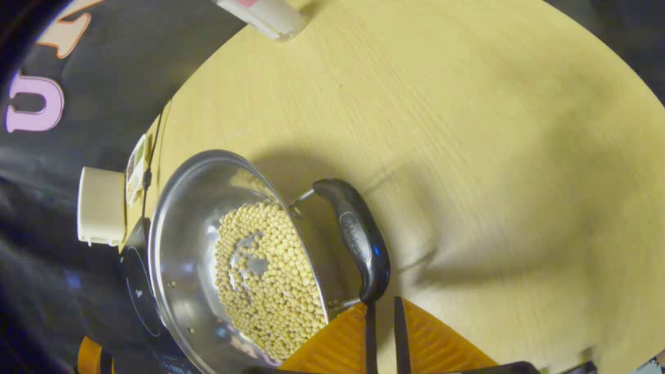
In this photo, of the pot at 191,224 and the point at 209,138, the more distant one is the point at 209,138.
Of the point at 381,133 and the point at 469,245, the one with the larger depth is the point at 381,133.
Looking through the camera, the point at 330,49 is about 0.273 m away.
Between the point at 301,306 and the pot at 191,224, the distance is 0.176 m.
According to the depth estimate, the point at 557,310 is 0.112 m from the camera.
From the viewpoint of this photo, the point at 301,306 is 0.221 m away.
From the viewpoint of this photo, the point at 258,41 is 0.372 m away.
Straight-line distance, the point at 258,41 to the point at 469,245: 0.456 m.
